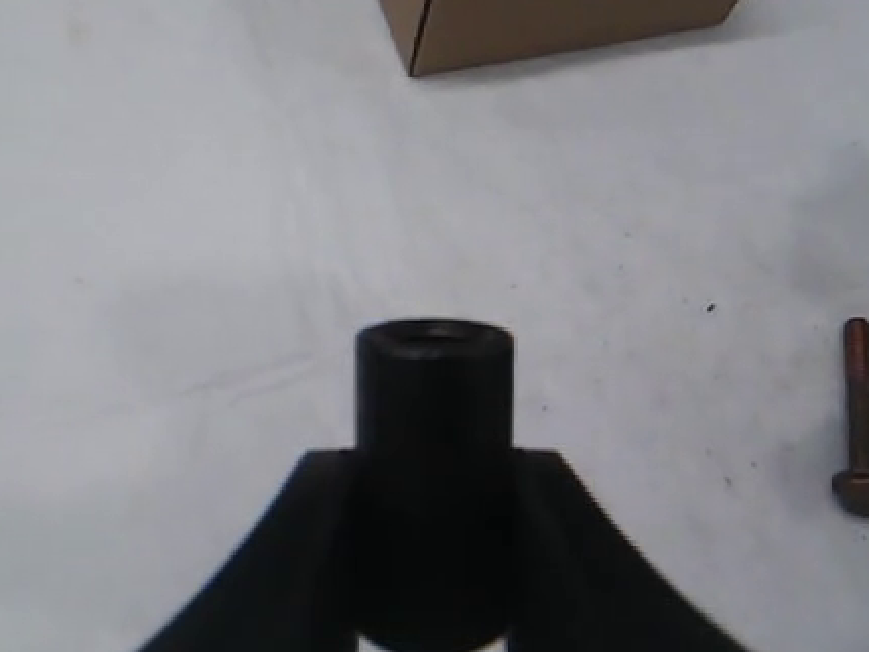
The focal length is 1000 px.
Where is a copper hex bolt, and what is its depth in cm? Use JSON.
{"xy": [859, 488], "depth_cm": 32.9}
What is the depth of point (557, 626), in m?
0.085
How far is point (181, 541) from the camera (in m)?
0.298
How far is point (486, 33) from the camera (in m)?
0.386
